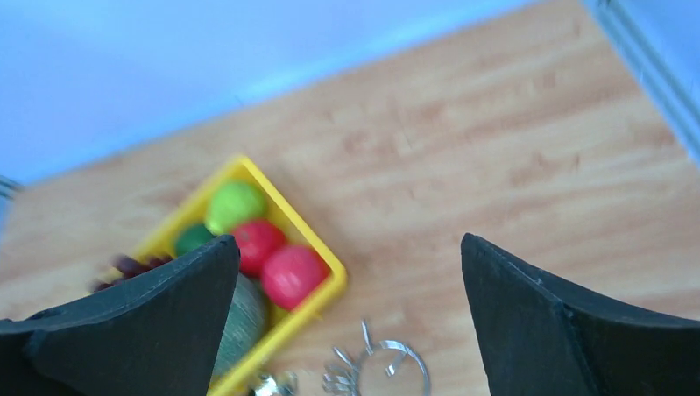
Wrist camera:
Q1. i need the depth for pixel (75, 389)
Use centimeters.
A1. 6.4 cm from the camera.

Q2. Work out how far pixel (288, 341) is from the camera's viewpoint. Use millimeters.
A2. I'd estimate 457 mm.

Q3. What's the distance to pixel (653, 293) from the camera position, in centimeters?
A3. Around 36.5 cm.

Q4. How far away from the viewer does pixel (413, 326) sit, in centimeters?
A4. Close to 42.2 cm.

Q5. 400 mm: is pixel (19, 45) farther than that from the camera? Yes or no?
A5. Yes

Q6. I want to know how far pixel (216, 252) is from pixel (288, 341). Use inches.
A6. It comes to 14.5 in.

